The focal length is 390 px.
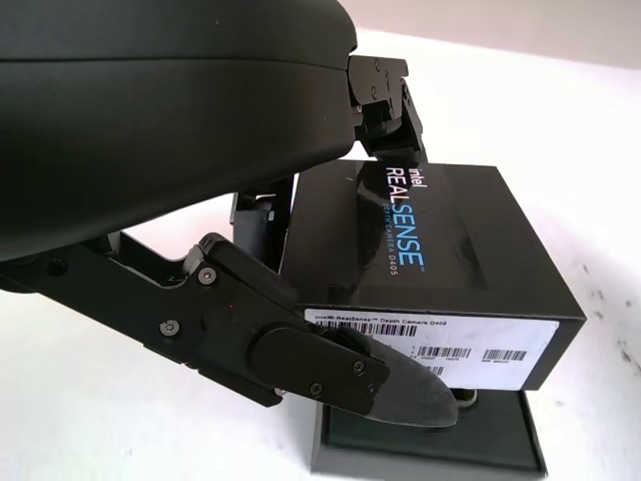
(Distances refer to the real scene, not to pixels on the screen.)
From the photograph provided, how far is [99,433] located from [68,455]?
0.015 m

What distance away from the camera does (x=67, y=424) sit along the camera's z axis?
0.657ft

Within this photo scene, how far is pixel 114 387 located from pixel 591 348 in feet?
1.001

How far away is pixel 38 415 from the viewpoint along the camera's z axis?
0.662 ft

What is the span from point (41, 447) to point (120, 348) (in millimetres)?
56

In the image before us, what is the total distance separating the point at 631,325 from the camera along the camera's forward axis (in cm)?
28.6

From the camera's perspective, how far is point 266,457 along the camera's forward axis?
0.191 m

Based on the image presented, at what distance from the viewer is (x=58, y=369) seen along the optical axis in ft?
0.700

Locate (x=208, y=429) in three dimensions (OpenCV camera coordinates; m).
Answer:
(-0.057, 0.098, 0.199)

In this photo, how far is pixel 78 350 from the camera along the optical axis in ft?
0.726

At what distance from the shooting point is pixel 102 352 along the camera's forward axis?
222 millimetres

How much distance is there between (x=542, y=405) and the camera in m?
0.239

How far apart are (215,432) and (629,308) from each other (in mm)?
307

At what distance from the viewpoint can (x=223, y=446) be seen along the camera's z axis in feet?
0.636

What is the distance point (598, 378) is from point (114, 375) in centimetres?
29.8

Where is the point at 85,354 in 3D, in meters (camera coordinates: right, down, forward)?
(-0.132, 0.066, 0.220)

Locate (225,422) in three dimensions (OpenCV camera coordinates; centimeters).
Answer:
(-4.9, 9.6, 20.2)

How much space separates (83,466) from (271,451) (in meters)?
0.091
